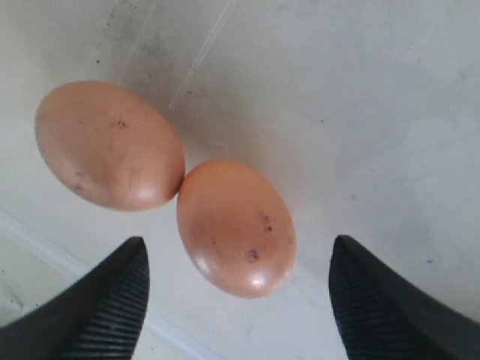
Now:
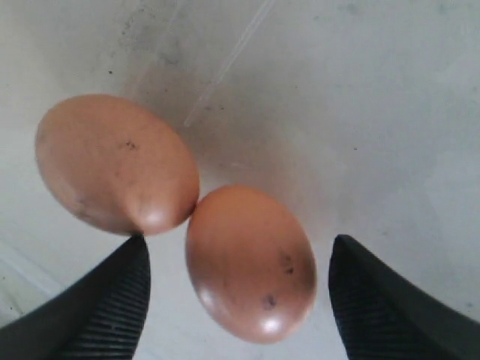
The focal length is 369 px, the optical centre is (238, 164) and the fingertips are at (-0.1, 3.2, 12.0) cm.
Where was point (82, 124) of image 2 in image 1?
[77, 105]
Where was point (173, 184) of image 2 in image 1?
[161, 160]
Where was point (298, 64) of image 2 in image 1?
[266, 50]
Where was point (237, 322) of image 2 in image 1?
[224, 278]
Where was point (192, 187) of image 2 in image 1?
[178, 164]
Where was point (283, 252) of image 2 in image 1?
[262, 213]
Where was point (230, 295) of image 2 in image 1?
[218, 250]
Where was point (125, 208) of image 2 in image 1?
[117, 182]
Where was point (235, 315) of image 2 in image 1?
[224, 268]
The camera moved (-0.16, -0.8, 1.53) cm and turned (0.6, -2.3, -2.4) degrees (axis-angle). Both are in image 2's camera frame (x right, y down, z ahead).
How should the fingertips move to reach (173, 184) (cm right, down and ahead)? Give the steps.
Same point in image 1: (161, 160)
Lens distortion: small
With the camera's turn undone = (161, 160) rotated by (-0.6, 2.3, 2.4) degrees = (176, 161)
Shift in y = 161 - 184 = -23 px
Pixels from centre = 161 - 164 = -3 px
Depth = (focal length * move down - pixels from centre * move ahead) / shift = (369 * (-0.8) - (-3) * 1.53) / (-23) = (-295.2 - (-4.59)) / (-23) = -290.61 / (-23) = 12.6 cm
Right of the camera = (x - centre x) * depth / focal length = (173 - 238) * 12.6 / 369 = -2.2 cm
Down from the camera = (y - centre y) * depth / focal length = (184 - 164) * 12.6 / 369 = 0.7 cm
From the fingertips = (right, down, depth) - fingertips = (-2.2, 0.7, 12.6) - (-0.1, 3.2, 12.0) = (-2.1, -2.5, 0.6) cm
If I closed now, would that point be between the fingertips? no
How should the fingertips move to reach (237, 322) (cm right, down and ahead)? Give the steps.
Same point in image 1: (224, 278)
Lens distortion: small
With the camera's turn undone = (224, 278) rotated by (-0.6, 2.3, 2.4) degrees = (234, 282)
Shift in y = 282 - 322 = -40 px
Pixels from centre = 282 - 164 = 118 px
Depth = (focal length * move down - pixels from centre * move ahead) / shift = (369 * (-0.8) - 118 * 1.53) / (-40) = (-295.2 - 180.54) / (-40) = -475.74 / (-40) = 11.9 cm
Right of the camera = (x - centre x) * depth / focal length = (237 - 238) * 11.9 / 369 = 0.0 cm
Down from the camera = (y - centre y) * depth / focal length = (322 - 164) * 11.9 / 369 = 5.1 cm
From the fingertips = (right, down, depth) - fingertips = (0.0, 5.1, 11.9) - (-0.1, 3.2, 12.0) = (0.1, 1.9, -0.1) cm
If I closed now, would that point be between the fingertips? maybe
